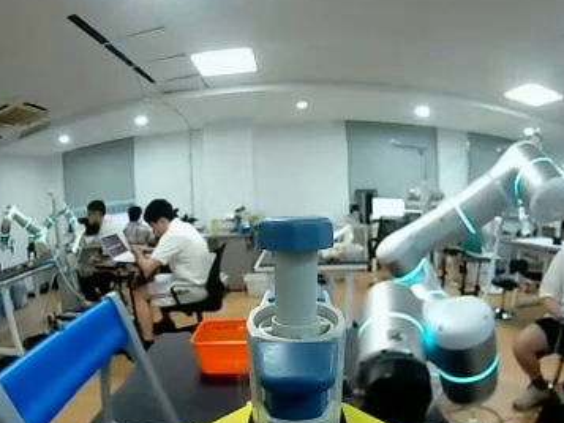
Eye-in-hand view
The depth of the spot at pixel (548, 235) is 373 cm.
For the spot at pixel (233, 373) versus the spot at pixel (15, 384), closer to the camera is the spot at pixel (15, 384).
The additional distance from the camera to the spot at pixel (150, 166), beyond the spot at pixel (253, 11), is 338 cm.
